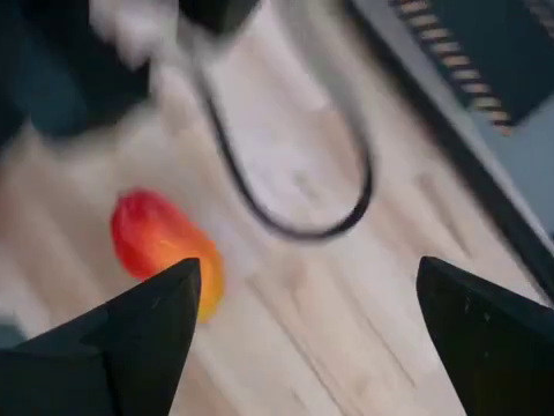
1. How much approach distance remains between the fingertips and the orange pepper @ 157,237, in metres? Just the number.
0.174
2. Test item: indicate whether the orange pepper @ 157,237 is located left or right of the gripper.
left
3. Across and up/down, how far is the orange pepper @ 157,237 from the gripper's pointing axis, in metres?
0.104 to the left and 0.068 down
